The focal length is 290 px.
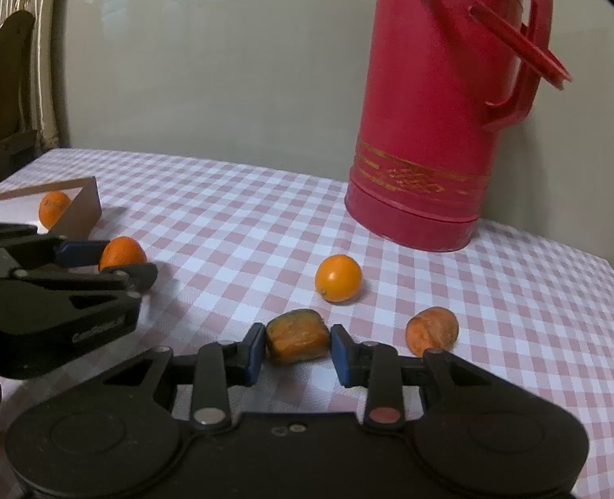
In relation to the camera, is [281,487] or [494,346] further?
[494,346]

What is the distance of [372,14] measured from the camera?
0.28 meters

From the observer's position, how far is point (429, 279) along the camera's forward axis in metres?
0.23

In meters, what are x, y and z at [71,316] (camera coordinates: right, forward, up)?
(-0.085, 0.081, -0.024)

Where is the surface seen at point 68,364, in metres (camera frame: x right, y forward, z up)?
(-0.146, 0.129, -0.069)

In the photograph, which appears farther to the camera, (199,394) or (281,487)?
(199,394)

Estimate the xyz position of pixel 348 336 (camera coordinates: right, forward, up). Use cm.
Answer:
(1.7, 11.7, -3.5)

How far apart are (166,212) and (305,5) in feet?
1.04

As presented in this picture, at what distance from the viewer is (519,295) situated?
0.23 meters

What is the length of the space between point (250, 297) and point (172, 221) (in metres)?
0.13

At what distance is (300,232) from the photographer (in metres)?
0.27

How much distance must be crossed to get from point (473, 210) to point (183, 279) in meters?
0.27

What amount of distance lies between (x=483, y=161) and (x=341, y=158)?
21.1cm

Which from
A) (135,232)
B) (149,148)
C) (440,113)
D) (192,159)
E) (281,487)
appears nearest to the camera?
(281,487)

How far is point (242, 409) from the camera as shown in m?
0.13

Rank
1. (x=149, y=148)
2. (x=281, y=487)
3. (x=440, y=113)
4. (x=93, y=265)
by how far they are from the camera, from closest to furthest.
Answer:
(x=281, y=487) < (x=93, y=265) < (x=440, y=113) < (x=149, y=148)

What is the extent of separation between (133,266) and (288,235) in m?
0.14

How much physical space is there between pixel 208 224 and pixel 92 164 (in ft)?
1.05

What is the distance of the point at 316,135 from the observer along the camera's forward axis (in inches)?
15.48

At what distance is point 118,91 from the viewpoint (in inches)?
16.78

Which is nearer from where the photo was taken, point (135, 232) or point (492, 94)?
point (492, 94)

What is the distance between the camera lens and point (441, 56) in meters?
0.18

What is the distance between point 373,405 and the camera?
60 millimetres
